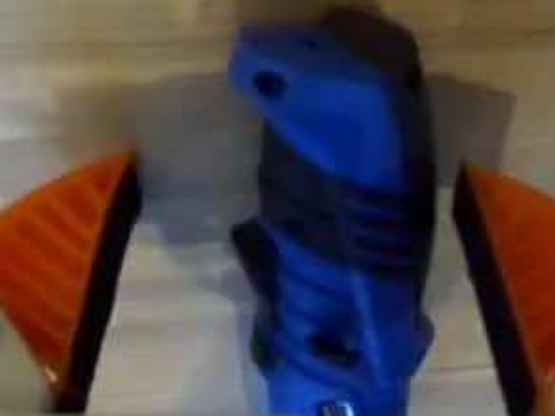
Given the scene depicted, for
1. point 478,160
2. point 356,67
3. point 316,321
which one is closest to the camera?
point 356,67

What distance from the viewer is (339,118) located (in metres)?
0.174

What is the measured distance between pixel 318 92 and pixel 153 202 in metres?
0.064

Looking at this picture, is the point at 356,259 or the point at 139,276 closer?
the point at 356,259

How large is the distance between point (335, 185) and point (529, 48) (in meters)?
0.067

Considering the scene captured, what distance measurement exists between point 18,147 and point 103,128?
0.078 feet

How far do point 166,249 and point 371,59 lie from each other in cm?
9.0

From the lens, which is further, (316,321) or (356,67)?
(316,321)

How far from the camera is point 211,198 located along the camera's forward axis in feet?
0.684

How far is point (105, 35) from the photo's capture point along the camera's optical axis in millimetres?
171

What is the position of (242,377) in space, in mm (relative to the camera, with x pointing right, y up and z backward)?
(-13, -63, -264)

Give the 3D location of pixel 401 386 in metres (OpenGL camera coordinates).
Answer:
(0.039, -0.055, -0.220)

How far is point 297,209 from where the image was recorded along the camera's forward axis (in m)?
0.194

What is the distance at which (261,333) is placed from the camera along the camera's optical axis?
0.723ft

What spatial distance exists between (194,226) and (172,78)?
52 millimetres

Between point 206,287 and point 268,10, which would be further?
point 206,287

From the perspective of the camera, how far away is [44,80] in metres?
0.177

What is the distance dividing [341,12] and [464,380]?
17.5cm

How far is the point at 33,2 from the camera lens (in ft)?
0.537

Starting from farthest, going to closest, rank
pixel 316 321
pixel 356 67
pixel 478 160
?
pixel 478 160 > pixel 316 321 > pixel 356 67

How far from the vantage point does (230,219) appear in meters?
0.215

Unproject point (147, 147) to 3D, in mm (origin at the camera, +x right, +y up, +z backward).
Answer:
(-36, 17, -194)

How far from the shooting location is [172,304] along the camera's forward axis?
23.5 cm
